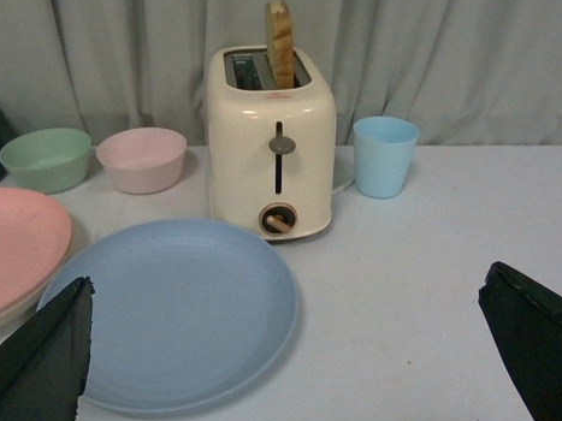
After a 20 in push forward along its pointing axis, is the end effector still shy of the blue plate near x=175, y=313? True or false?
false
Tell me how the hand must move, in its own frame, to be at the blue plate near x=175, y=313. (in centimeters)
left: 5.8 cm / down: 25.4 cm / forward: 23.2 cm
